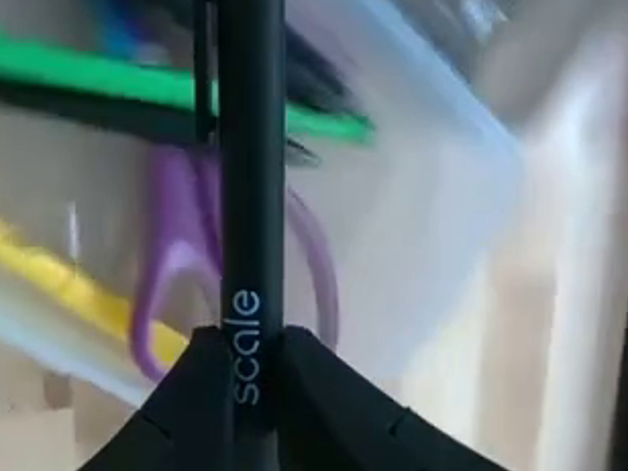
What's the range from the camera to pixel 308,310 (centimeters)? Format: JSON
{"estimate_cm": 23.6}
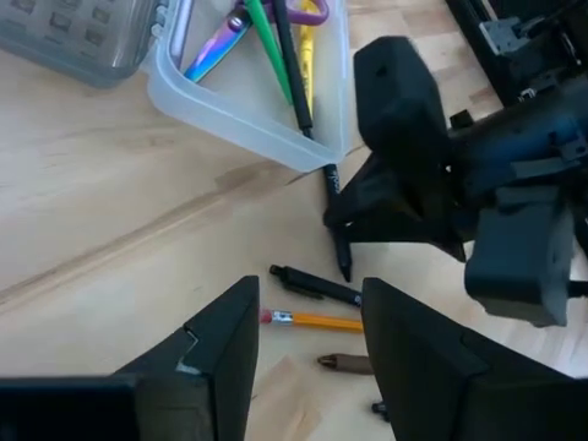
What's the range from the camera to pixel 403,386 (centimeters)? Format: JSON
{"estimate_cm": 7.9}
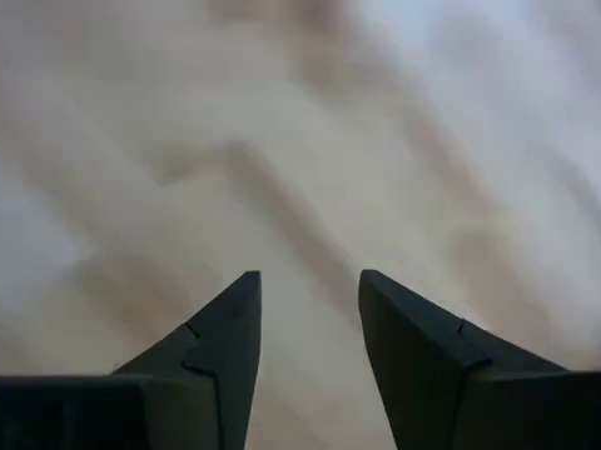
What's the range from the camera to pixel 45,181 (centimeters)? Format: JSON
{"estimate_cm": 17.4}
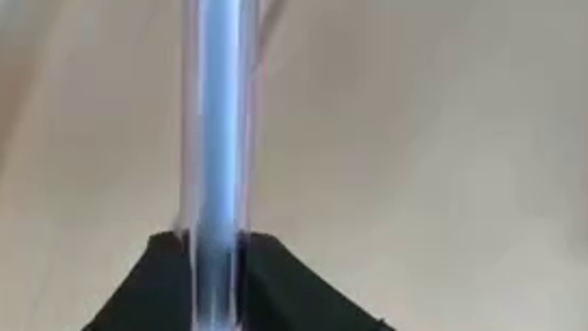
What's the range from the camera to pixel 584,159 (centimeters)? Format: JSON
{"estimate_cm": 15.9}
